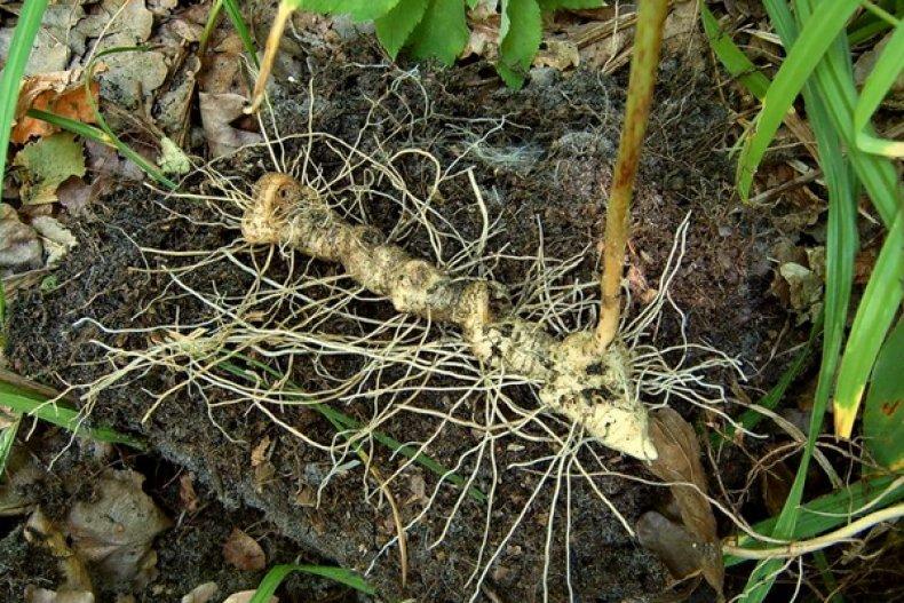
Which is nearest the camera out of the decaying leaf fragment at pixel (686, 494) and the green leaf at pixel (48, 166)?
the decaying leaf fragment
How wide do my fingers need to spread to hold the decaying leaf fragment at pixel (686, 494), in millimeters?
17 millimeters
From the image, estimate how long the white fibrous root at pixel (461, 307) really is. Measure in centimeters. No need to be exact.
12 centimeters
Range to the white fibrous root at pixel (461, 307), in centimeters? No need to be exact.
29 centimeters
